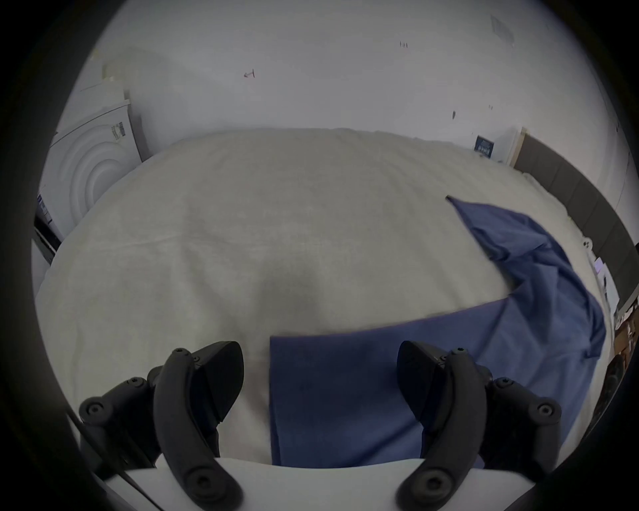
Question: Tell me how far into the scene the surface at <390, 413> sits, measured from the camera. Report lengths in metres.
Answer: That's 0.085 m.

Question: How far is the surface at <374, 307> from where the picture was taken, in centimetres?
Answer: Roughly 14.1 cm.

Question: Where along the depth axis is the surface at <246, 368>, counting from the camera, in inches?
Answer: 4.2 in, roughly.

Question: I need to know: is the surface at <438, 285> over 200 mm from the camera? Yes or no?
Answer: No

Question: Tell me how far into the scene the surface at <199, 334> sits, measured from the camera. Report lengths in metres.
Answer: The camera is 0.117 m from the surface at <199, 334>.

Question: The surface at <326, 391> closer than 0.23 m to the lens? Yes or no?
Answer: Yes

